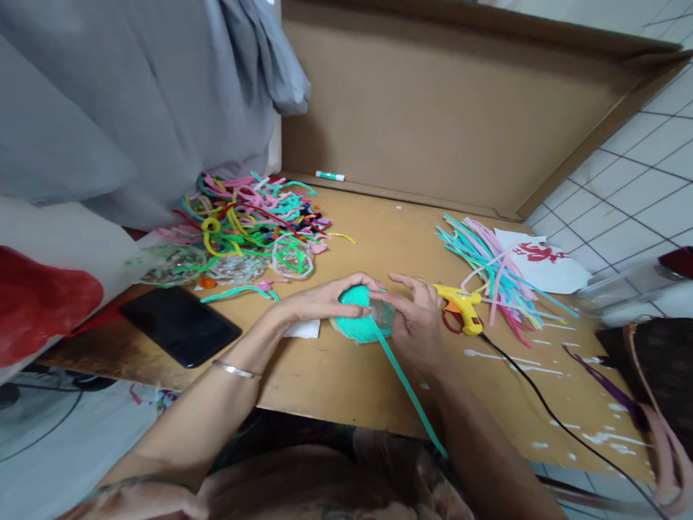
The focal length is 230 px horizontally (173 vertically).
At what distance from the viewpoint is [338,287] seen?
0.297 m

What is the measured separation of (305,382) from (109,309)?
31.6 cm

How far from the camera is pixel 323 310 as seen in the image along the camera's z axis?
0.270 meters

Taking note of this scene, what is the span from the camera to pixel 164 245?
374 millimetres

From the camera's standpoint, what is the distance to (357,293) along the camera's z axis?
31.2 centimetres

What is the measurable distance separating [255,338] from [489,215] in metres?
0.821

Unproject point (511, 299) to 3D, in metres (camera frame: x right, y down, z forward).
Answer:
(0.320, 0.102, 0.442)

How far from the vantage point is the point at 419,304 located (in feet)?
0.895

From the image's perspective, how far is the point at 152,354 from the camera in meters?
0.297

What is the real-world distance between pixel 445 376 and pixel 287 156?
0.848m

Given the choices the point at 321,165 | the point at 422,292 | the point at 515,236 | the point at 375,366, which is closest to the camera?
the point at 422,292

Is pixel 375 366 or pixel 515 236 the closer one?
pixel 375 366

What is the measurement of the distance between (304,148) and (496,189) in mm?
668

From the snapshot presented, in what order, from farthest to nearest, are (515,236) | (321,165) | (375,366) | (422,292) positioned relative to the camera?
(321,165), (515,236), (375,366), (422,292)

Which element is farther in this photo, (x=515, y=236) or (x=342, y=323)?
(x=515, y=236)

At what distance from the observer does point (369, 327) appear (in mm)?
288

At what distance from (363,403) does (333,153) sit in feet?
2.734

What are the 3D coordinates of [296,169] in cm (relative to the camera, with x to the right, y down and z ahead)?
(-16.8, -40.4, 76.3)

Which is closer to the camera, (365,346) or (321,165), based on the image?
(365,346)

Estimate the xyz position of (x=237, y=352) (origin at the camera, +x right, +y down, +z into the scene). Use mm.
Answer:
(-123, 139, 253)

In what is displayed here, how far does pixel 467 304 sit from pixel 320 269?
0.931 ft

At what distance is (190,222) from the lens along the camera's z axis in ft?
1.245

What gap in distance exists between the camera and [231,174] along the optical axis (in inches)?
19.80
